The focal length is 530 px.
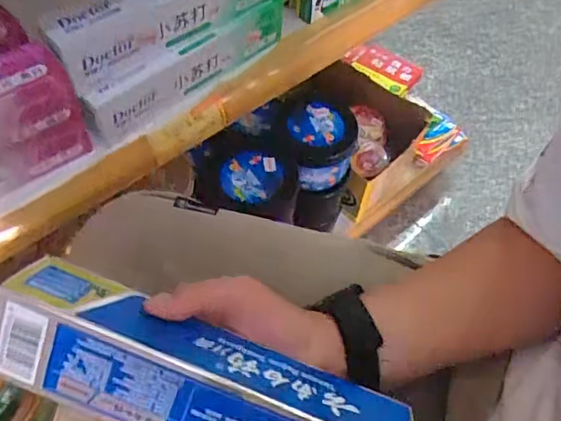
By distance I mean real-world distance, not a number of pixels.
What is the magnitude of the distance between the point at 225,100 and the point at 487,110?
3.398 ft

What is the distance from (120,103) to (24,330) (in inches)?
10.06

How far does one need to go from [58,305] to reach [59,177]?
0.785 feet

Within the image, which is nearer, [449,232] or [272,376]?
[272,376]

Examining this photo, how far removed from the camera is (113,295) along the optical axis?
12.51 inches

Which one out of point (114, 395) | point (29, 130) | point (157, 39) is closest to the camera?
point (114, 395)

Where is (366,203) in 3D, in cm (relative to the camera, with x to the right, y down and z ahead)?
(16.6, -1.4, 101.4)

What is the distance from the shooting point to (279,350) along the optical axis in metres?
0.321

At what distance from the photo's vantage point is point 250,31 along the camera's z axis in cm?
56.0

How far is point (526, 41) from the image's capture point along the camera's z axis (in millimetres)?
1630

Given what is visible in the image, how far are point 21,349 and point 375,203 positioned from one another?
2.620ft

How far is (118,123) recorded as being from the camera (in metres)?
0.501

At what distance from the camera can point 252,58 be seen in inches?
22.74

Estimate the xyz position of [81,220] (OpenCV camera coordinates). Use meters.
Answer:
(-0.190, 0.009, 0.534)

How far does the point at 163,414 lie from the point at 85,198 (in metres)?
0.292

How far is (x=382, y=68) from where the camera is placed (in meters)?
1.205

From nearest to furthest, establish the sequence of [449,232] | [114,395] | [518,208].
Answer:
[114,395]
[518,208]
[449,232]

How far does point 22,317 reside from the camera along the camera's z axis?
0.293m

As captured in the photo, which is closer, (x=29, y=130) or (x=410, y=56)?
(x=29, y=130)

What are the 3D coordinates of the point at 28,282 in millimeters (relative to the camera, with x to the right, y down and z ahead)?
(-134, 39, 301)

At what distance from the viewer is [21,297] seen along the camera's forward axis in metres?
0.289

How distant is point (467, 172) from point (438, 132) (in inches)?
7.68

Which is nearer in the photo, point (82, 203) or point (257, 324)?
point (257, 324)
